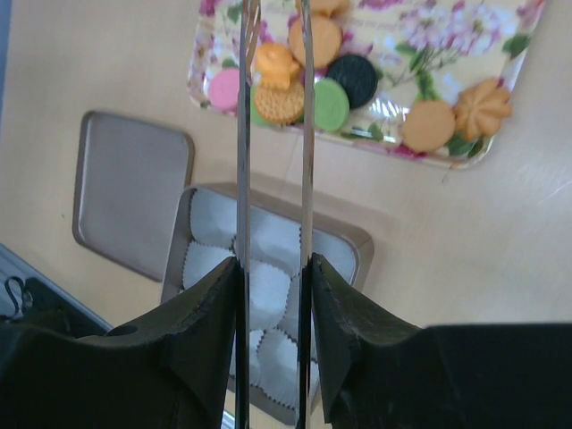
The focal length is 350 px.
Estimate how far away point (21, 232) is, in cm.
57.2
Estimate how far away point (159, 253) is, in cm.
43.7
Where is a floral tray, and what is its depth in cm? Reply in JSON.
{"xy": [432, 48], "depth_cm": 27.8}
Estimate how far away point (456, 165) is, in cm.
26.8
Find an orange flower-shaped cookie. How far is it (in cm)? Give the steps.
Location: (481, 109)
Endpoints: (471, 88), (493, 134)
Apparent span = sqrt((493 - 471)**2 + (134 - 88)**2) = 51 px
Actual span ~ 3.8 cm
Depth = focal length * actual span / apparent span = 350 * 3.8 / 51 = 26.1 cm
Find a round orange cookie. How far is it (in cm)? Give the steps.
Location: (427, 129)
Endpoints: (402, 126), (454, 126)
Apparent span = 454 - 402 = 52 px
Actual span ~ 3.8 cm
Depth = focal length * actual span / apparent span = 350 * 3.8 / 52 = 25.6 cm
